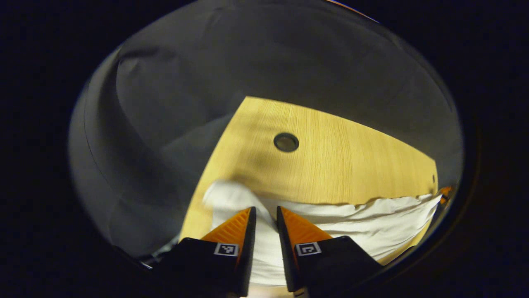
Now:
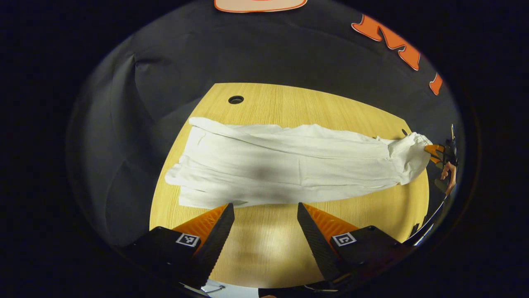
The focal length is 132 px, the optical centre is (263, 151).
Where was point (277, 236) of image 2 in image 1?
out of view
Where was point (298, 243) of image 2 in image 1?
out of view
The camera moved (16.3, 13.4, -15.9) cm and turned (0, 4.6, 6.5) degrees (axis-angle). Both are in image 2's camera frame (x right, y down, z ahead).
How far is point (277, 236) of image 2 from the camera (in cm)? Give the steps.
In image 1: out of view, so can't triangulate
Estimated depth ≈ 22.8 cm
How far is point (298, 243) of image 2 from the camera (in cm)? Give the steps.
In image 1: out of view, so can't triangulate
Estimated depth ≈ 21.5 cm
